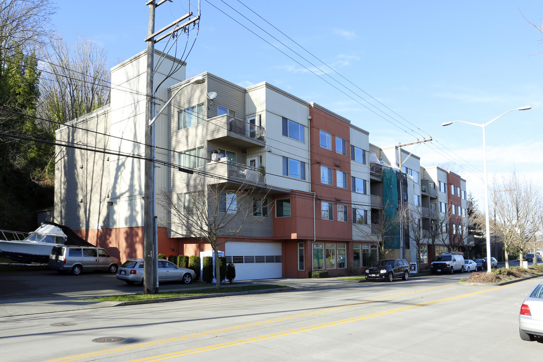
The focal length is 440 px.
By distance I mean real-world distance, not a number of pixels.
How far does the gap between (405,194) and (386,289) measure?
88.0 ft

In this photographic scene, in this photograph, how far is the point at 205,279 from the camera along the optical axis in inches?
1052

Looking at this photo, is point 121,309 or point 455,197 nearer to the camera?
point 121,309

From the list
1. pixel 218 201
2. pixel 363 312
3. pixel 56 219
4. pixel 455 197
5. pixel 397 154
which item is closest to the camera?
pixel 363 312

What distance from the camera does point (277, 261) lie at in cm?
3331

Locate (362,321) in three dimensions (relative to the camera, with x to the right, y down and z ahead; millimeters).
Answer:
(2511, 3852, 12188)

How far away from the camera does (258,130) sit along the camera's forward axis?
30.6 m

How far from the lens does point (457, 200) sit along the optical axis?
65.1 m

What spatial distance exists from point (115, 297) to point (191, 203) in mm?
7630

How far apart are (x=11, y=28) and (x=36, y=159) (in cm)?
1757

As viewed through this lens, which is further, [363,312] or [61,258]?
[61,258]

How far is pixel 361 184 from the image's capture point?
41.5 meters

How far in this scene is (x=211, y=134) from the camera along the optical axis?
92.5 ft

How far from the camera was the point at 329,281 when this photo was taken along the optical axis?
29438mm

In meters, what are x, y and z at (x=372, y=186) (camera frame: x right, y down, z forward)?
(10.79, 0.62, 47.41)

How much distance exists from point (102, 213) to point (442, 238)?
36972mm

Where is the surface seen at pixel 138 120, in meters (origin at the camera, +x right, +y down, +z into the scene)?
(-9.38, -4.22, 31.12)

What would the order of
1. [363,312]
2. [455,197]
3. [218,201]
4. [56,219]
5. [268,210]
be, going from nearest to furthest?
[363,312], [218,201], [268,210], [56,219], [455,197]

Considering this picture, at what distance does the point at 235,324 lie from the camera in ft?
37.5

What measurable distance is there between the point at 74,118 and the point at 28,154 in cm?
957

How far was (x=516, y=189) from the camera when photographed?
132 ft

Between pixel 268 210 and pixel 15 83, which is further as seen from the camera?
pixel 15 83

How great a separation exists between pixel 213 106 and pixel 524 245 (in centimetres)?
3265
